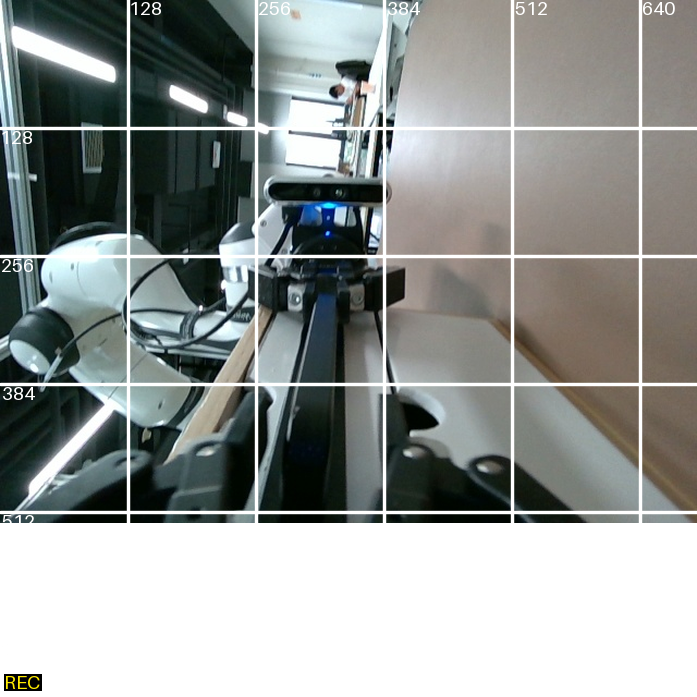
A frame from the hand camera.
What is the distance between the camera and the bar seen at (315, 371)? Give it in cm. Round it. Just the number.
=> 16
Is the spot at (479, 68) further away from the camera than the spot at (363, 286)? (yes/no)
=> Yes.
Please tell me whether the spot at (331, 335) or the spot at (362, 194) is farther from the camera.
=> spot at (362, 194)
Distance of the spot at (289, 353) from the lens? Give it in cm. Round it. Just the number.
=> 24
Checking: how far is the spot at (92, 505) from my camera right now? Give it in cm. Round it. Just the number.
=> 9
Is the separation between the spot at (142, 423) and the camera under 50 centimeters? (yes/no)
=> No.
